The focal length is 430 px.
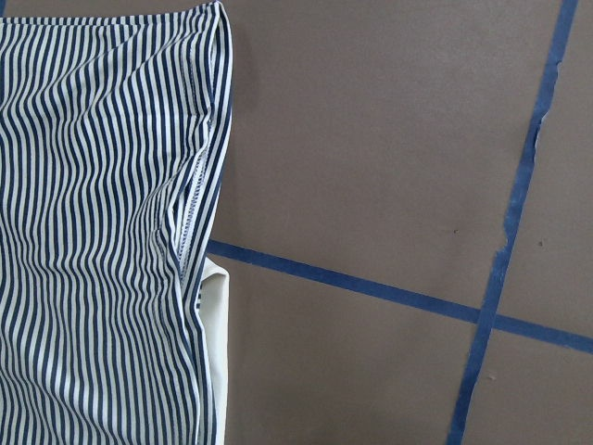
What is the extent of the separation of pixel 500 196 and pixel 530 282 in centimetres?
6.1

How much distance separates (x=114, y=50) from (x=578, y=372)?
38.0cm

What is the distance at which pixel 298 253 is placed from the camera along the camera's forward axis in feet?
0.975

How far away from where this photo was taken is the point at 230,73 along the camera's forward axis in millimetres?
294

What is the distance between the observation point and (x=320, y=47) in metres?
0.298

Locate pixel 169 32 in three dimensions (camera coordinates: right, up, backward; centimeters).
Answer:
(-8.8, 12.9, -29.4)

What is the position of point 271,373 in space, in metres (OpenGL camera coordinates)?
(-0.018, -0.106, -0.298)

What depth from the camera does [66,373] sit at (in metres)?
0.291

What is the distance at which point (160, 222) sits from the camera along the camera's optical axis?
0.280 metres

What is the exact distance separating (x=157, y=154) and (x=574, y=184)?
280 millimetres

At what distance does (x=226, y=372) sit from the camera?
0.294m

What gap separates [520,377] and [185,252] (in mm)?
237

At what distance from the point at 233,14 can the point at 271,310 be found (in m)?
0.209

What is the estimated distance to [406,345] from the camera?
0.291 m

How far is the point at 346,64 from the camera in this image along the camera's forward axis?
0.972 ft

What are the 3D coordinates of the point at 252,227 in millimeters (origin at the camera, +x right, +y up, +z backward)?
(-32, -5, -300)

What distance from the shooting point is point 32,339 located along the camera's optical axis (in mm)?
294

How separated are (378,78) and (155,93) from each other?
0.152m
